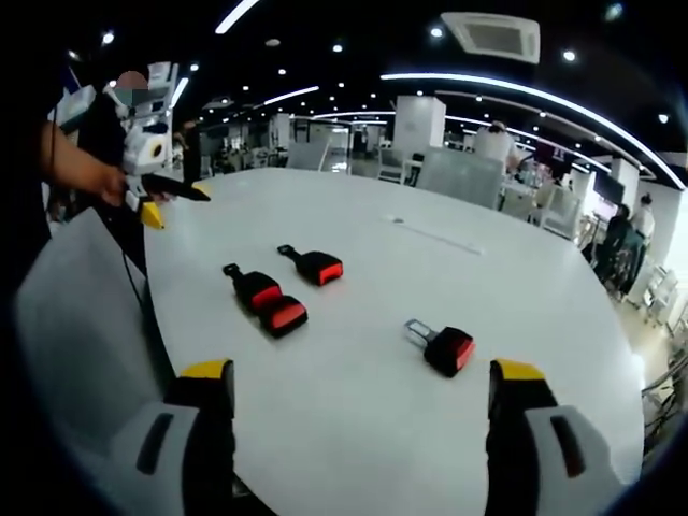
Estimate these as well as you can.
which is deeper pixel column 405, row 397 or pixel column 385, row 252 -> pixel column 385, row 252
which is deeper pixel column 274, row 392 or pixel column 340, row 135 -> pixel column 340, row 135
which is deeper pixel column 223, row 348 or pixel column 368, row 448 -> pixel column 223, row 348
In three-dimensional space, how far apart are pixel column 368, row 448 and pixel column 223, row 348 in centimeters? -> 19.3
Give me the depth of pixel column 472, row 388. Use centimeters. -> 19.7
